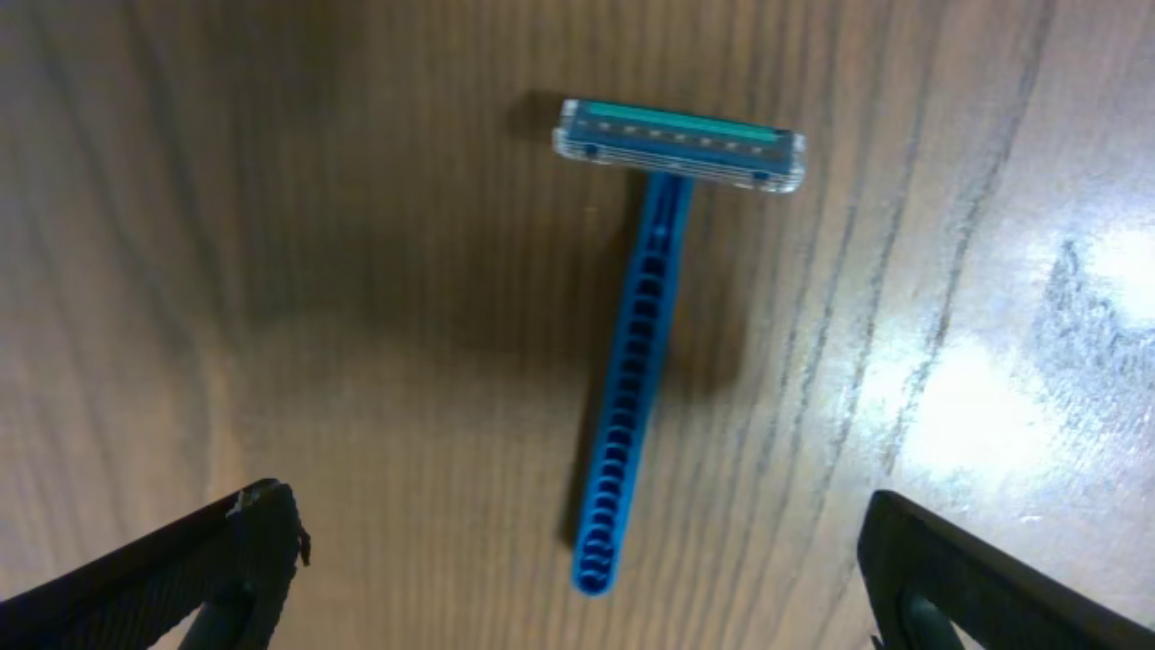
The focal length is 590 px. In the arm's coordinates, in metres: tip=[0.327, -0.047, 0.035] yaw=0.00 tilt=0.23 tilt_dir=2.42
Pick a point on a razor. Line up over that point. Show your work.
Razor: at (643, 362)
Where the gripper would land: (602, 428)
Gap right in the picture ≈ 0.008 m
Gap up in the picture ≈ 0.016 m
Picture right, in the arm's axes = (cos(yaw), sin(yaw)) = (cos(0.00), sin(0.00)) = (1.000, 0.000)
Picture up, in the arm's axes = (-sin(yaw), cos(yaw)) = (0.000, 1.000)
Move = gap right * picture right + gap up * picture up = 0.008 * (1.000, 0.000) + 0.016 * (0.000, 1.000) = (0.008, 0.016) m
Target = tip + move = (0.327, -0.047) + (0.008, 0.016) = (0.335, -0.031) m
Distance to move = sqrt(0.008^2 + 0.016^2) = 0.018 m
Already lined up (within 0.02 m)? 0.018 < 0.02, so yes
